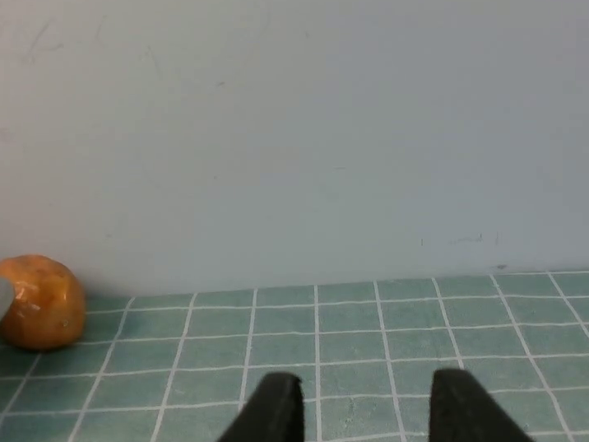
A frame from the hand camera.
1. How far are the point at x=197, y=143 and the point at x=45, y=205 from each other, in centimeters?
13 centimeters.
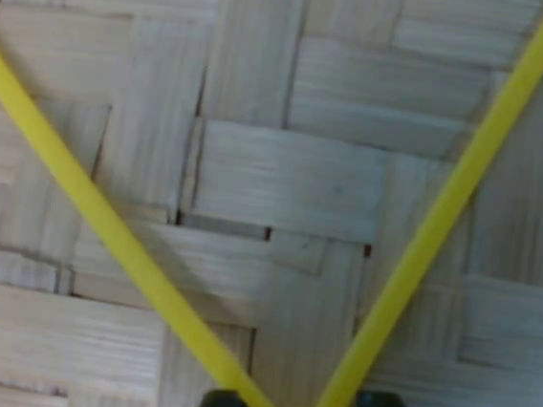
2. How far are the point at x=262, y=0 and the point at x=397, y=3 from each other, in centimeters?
2 centimeters.
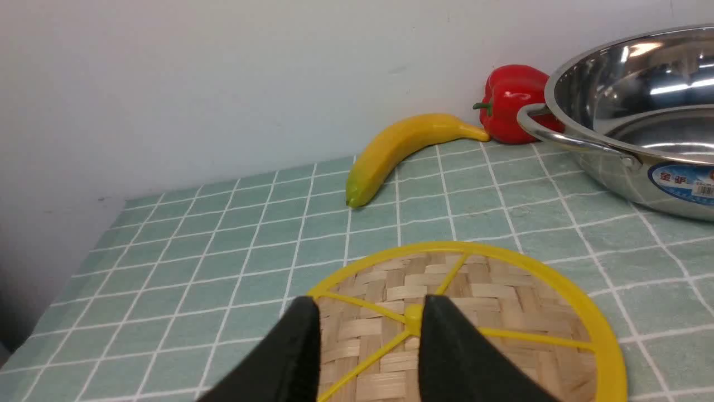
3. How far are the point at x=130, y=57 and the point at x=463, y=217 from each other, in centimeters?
38 centimeters.
